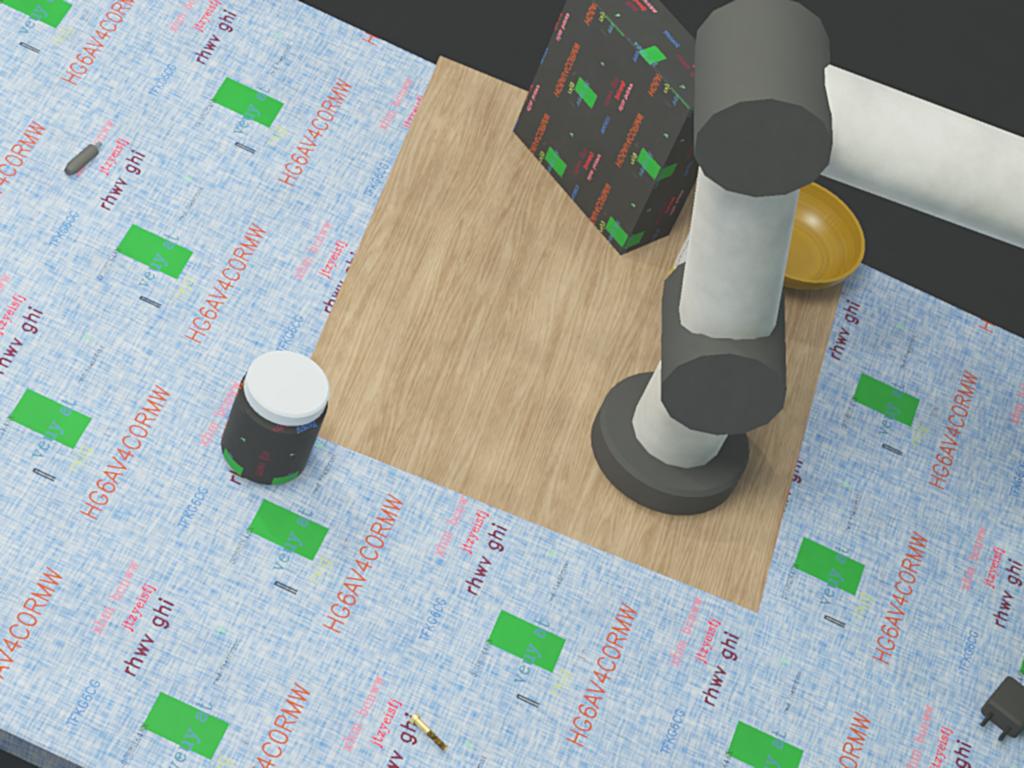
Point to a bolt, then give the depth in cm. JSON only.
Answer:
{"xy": [428, 731], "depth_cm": 232.6}

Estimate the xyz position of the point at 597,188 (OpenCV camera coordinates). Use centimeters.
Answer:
(7.9, -18.0, 271.7)

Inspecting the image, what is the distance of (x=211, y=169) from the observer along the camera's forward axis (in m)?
2.647

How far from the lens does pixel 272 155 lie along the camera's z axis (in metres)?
2.679

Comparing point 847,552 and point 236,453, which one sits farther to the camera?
point 847,552

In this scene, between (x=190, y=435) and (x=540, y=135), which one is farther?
(x=540, y=135)

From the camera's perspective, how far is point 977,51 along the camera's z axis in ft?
13.255

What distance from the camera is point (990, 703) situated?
8.175 ft

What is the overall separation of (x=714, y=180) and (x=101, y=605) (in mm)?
584

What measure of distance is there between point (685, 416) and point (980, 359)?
43.7 cm

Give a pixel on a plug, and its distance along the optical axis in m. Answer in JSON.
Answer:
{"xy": [82, 158], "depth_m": 2.594}

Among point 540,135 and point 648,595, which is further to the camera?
point 540,135

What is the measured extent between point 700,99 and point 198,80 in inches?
25.67

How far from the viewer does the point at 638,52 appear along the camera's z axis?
2.607m

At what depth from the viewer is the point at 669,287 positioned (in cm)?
248.5

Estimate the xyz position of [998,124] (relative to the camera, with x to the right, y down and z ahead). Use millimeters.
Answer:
(652, -348, 3956)

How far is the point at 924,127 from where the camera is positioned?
2.255 meters

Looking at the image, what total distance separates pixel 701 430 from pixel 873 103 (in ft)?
1.181

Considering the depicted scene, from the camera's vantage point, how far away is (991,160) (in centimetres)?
227.1
